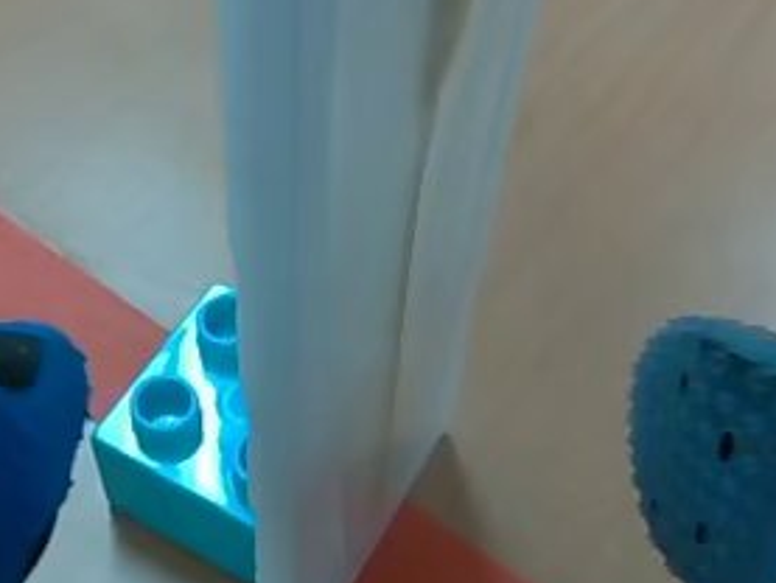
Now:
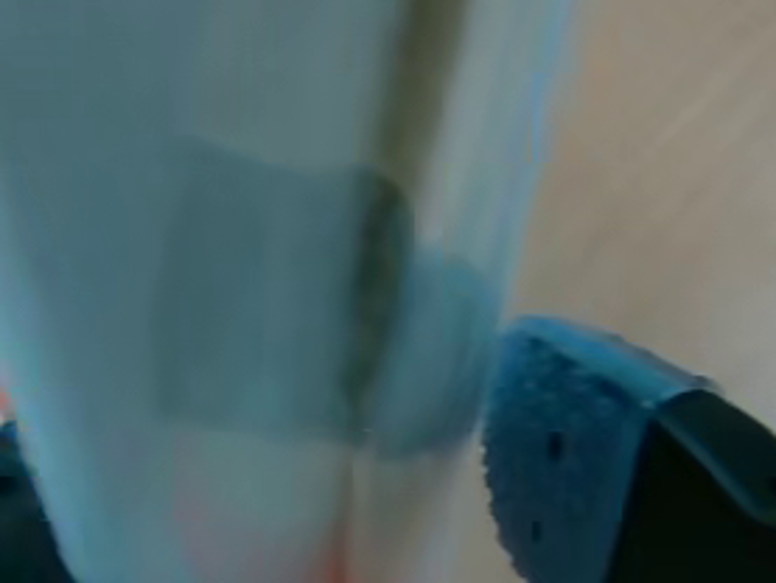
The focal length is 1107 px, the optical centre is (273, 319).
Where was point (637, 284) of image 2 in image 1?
[561, 172]
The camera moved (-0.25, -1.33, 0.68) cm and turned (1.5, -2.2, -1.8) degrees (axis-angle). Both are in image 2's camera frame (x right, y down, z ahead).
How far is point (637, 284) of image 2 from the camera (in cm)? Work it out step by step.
In image 1: (561, 172)
Lens distortion: small
With the camera's turn undone = (561, 172) rotated by (-1.5, 2.2, 1.8) degrees = (610, 210)
Disparity in y = 210 - 284 = -74 px
Pixels from centre = 210 - 319 = -109 px
Depth = (focal length * move down - pixels from centre * move ahead) / disparity = (1107 * (-1.33) - (-109) * 0.68) / (-74) = (-1472.31 - (-74.12)) / (-74) = -1398.19 / (-74) = 18.9 cm
